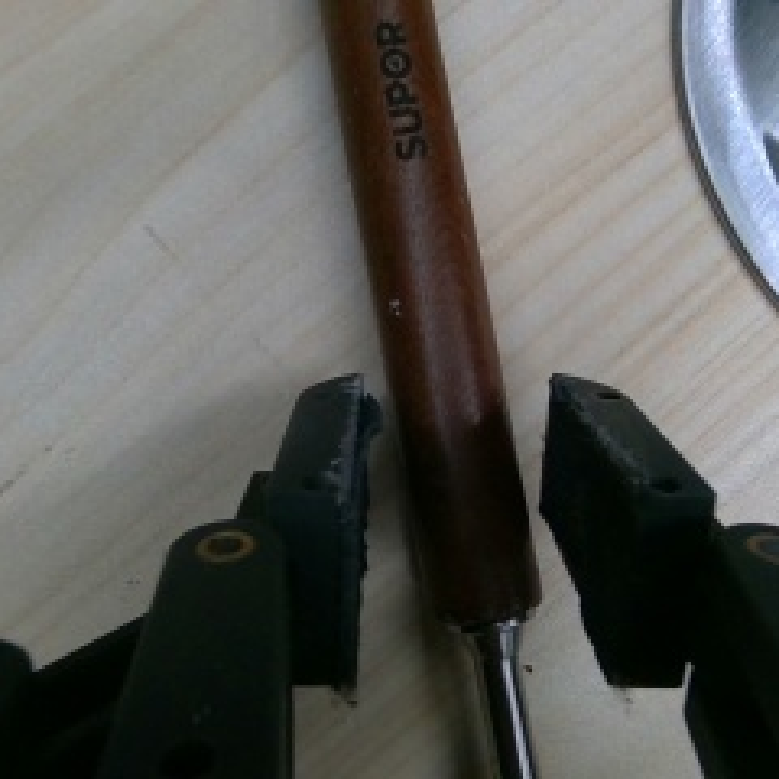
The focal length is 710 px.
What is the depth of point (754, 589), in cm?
6.2
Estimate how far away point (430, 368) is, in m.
0.098
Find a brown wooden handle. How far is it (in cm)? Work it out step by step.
Location: (446, 309)
Opposite edges: (376, 318), (485, 298)
Span in pixels = √((485 - 376)² + (318 - 298)²) = 111 px
Real span ≈ 1.7 cm
Depth = focal length × real span / span in pixels = 710 × 1.7 / 111 = 10.9 cm
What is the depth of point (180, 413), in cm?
11.6
